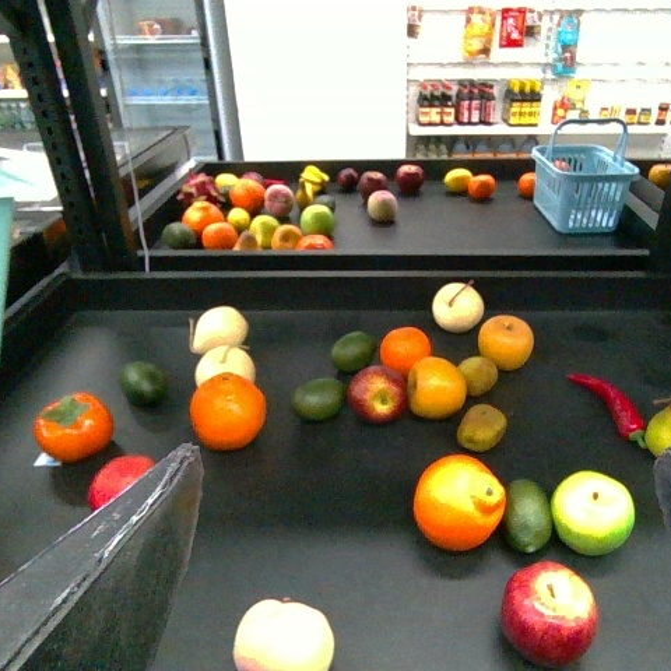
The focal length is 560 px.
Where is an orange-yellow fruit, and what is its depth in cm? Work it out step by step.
Location: (459, 501)
Opposite edges: (424, 470), (490, 536)
Span in pixels = sqrt((490 - 424)^2 + (536 - 470)^2) = 93 px
Actual span ≈ 9.3 cm
Distance from the camera = focal length * actual span / span in pixels = 560 * 9.3 / 93 = 56.0 cm
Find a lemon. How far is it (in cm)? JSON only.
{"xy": [457, 181], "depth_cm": 168.5}
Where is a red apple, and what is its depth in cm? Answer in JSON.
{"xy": [548, 612], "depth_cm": 46.5}
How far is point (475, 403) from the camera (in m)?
0.806
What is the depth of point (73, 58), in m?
0.873
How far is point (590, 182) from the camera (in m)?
1.339
